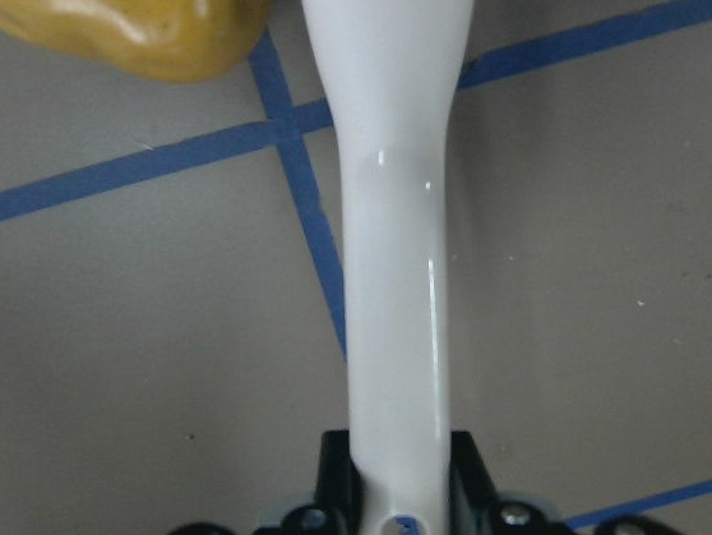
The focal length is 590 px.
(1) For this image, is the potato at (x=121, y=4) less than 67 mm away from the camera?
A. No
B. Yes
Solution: A. No
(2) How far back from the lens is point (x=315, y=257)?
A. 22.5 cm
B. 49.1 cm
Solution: A. 22.5 cm
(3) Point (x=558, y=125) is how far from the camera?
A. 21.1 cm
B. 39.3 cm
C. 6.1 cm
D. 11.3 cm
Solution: A. 21.1 cm
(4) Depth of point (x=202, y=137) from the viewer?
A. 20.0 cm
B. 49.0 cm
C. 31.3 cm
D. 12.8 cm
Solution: A. 20.0 cm
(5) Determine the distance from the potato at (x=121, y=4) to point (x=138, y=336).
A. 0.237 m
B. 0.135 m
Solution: B. 0.135 m
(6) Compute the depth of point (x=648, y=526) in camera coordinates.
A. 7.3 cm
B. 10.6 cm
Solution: B. 10.6 cm
